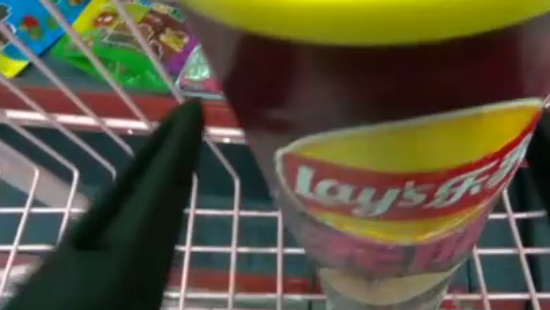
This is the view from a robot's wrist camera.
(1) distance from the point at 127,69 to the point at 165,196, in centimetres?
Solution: 32.2
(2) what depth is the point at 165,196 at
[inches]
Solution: 3.9
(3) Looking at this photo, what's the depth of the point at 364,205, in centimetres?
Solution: 7.5
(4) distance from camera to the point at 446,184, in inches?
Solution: 2.7
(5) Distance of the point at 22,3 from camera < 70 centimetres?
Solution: Yes
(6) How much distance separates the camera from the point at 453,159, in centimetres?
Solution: 6.1
